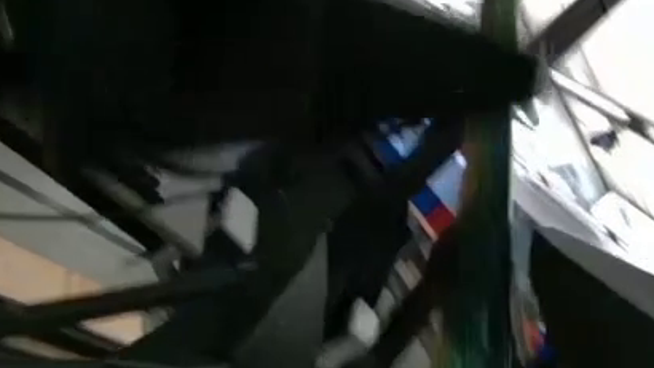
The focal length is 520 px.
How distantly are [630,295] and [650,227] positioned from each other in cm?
523.1

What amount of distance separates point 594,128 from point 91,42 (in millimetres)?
4985

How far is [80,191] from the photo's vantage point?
2.485 feet

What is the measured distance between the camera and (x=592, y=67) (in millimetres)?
4200

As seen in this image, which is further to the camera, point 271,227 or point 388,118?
point 271,227

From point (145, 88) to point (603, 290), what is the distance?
8.7 cm

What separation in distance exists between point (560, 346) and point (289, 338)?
1.92 inches

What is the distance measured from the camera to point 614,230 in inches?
176.84

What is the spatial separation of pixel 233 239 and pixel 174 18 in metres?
1.265

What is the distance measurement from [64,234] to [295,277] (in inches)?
27.92

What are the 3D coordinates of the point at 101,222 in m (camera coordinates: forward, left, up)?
(0.788, 0.325, -0.054)

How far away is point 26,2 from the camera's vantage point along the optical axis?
0.305ft

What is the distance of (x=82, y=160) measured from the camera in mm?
99

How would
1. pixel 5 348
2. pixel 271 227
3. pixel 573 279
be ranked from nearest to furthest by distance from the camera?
1. pixel 573 279
2. pixel 5 348
3. pixel 271 227

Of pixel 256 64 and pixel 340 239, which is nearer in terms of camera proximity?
pixel 256 64

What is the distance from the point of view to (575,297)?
84mm

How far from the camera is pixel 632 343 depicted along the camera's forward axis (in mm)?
68

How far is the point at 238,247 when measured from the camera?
1336mm

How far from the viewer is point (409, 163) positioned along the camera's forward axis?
0.537 meters

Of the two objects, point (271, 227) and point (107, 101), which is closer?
point (107, 101)

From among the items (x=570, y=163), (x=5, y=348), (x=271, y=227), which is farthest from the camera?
(x=570, y=163)

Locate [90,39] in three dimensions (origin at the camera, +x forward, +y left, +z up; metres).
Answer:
(0.093, 0.041, 0.025)

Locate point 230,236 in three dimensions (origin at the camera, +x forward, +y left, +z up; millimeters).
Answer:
(1332, 236, -130)
